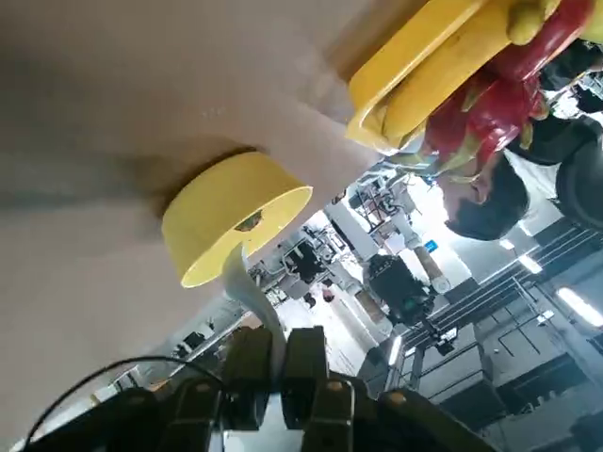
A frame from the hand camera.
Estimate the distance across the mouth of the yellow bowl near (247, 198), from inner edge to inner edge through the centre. Roughly 11.0 cm.
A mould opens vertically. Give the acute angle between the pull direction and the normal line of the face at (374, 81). Roughly 56°.
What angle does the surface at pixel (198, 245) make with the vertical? Roughly 11°.
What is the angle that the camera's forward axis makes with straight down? Roughly 81°.
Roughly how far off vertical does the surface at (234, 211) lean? Roughly 15°.
